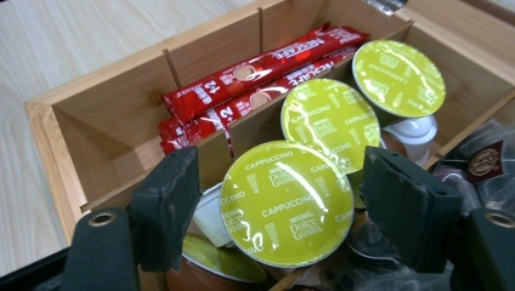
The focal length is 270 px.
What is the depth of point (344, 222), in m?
0.099
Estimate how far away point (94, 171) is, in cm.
14.3
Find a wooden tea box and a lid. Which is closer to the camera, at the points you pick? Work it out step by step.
Wooden tea box: pixel (95, 118), depth ≈ 16.2 cm
Lid: pixel (287, 205), depth ≈ 10.2 cm
Comparison: 10.2 < 16.2
Answer: lid
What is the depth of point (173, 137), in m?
0.173
